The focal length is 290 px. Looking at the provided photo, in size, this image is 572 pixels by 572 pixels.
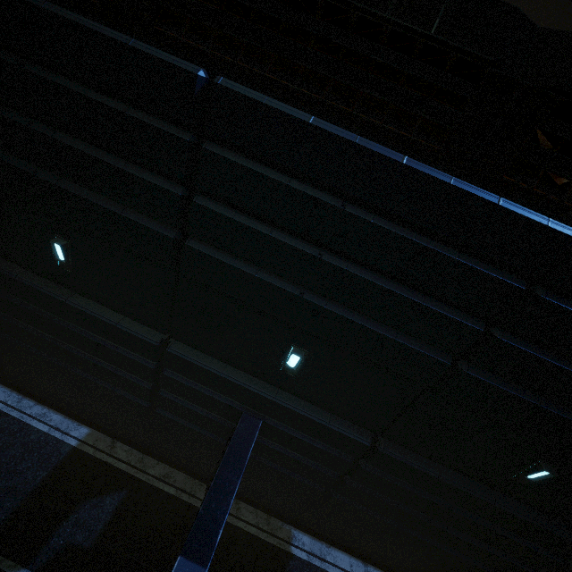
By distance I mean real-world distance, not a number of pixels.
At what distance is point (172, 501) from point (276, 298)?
8794 millimetres

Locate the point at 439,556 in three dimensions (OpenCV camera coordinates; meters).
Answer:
(4.68, 8.26, 8.73)

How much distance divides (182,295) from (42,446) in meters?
8.34

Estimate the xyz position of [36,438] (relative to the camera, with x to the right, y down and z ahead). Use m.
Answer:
(-8.53, 5.20, 9.77)

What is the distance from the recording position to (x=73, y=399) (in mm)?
10227

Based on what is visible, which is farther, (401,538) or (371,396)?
(401,538)

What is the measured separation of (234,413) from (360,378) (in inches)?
146

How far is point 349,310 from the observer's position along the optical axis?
18.6 ft

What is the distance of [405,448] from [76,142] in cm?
990

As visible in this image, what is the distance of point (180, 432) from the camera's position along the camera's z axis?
908 centimetres

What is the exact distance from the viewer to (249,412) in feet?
25.6

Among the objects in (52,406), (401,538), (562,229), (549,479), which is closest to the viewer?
(562,229)

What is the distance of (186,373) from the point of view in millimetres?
7637

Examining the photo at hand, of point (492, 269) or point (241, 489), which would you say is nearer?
point (492, 269)

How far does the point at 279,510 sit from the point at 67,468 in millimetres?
7305

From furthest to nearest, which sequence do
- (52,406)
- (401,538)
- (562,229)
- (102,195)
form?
(52,406), (401,538), (102,195), (562,229)

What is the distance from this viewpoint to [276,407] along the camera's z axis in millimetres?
7391

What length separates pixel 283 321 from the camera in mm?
6309

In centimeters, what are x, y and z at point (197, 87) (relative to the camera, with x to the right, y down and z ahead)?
(-135, -306, 439)

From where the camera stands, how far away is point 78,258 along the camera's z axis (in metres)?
6.96

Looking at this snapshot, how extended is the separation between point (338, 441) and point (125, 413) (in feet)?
23.8

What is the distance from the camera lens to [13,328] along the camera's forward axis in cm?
866

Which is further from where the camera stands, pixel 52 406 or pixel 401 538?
pixel 52 406
